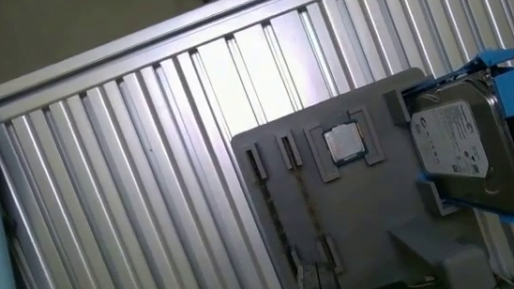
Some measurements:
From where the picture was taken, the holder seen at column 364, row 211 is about 37.2cm away.
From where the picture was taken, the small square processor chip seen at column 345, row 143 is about 35.8cm away.
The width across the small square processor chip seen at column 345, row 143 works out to 3.4cm.
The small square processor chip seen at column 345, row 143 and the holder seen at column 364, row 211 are 7.2cm apart.
